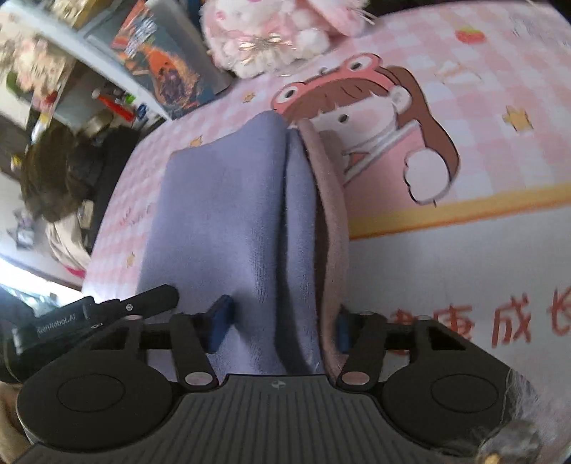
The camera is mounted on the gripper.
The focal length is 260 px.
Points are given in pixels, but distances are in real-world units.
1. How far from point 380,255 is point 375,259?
0.004m or so.
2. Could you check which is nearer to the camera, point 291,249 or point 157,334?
Pretty sure it's point 157,334.
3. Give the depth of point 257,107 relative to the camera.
It's roughly 0.316m from the lens.
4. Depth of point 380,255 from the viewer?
Estimated at 0.158m.
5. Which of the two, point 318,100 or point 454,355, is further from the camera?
Point 318,100, by depth.
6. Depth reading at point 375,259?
0.159m from the camera.
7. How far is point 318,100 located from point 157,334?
Around 0.261m, point to point.
